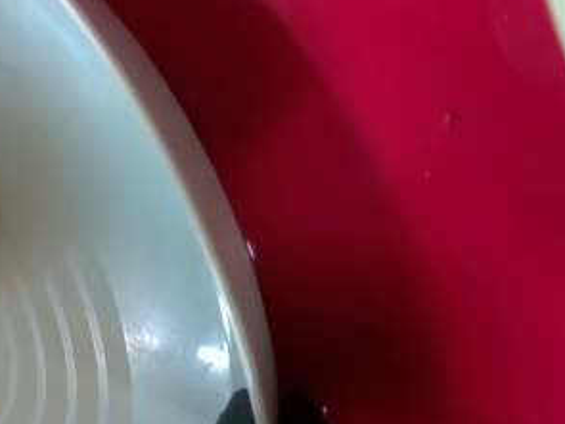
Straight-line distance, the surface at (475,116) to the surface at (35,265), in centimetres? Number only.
8.0

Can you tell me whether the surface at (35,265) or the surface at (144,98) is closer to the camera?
surface at (144,98)

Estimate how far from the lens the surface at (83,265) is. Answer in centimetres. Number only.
10.7

